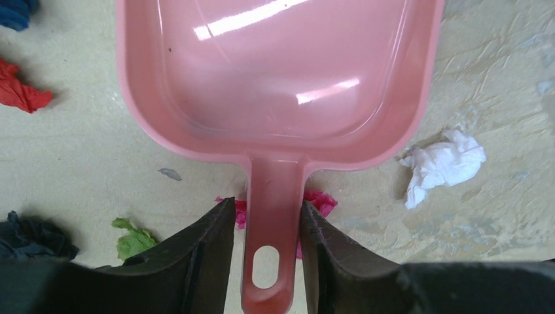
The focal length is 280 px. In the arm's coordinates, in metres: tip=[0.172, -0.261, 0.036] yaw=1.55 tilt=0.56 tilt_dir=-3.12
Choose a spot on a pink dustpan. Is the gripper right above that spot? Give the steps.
Pink dustpan: pixel (276, 86)
Spot straight below the gripper: (266, 205)
Gap right in the picture ≈ 0.004 m
Gap up in the picture ≈ 0.060 m
Picture right, in the arm's axes = (cos(yaw), sin(yaw)) = (cos(1.55), sin(1.55)) = (0.021, 1.000)
Picture up, in the arm's axes = (-sin(yaw), cos(yaw)) = (-1.000, 0.021)
Move = gap right × picture right + gap up × picture up = 0.004 × (0.021, 1.000) + 0.060 × (-1.000, 0.021) = (-0.060, 0.005) m
Target = tip + move = (0.172, -0.261) + (-0.060, 0.005) = (0.112, -0.256) m
Length of the move = √((-0.060)² + 0.005²) = 0.060 m
Lined up (within 0.02 m)? 0.060 ≥ 0.02, so no
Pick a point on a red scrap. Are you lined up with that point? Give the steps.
Red scrap: pixel (19, 96)
Spot straight below the gripper: (266, 205)
Gap right in the picture ≈ -0.133 m
Gap up in the picture ≈ 0.054 m
Picture right, in the arm's axes = (cos(yaw), sin(yaw)) = (cos(1.55), sin(1.55)) = (0.021, 1.000)
Picture up, in the arm's axes = (-sin(yaw), cos(yaw)) = (-1.000, 0.021)
Move = gap right × picture right + gap up × picture up = -0.133 × (0.021, 1.000) + 0.054 × (-1.000, 0.021) = (-0.057, -0.132) m
Target = tip + move = (0.172, -0.261) + (-0.057, -0.132) = (0.115, -0.393) m
Length of the move = √((-0.057)² + (-0.132)²) = 0.144 m
Lined up (within 0.02 m)? 0.144 ≥ 0.02, so no
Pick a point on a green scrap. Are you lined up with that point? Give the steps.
Green scrap: pixel (135, 242)
Spot straight below the gripper: (266, 205)
Gap right in the picture ≈ -0.088 m
Gap up in the picture ≈ -0.040 m
Picture right, in the arm's axes = (cos(yaw), sin(yaw)) = (cos(1.55), sin(1.55)) = (0.021, 1.000)
Picture up, in the arm's axes = (-sin(yaw), cos(yaw)) = (-1.000, 0.021)
Move = gap right × picture right + gap up × picture up = -0.088 × (0.021, 1.000) + (-0.040) × (-1.000, 0.021) = (0.038, -0.089) m
Target = tip + move = (0.172, -0.261) + (0.038, -0.089) = (0.210, -0.350) m
Length of the move = √(0.038² + (-0.089)²) = 0.097 m
Lined up (within 0.02 m)? 0.097 ≥ 0.02, so no
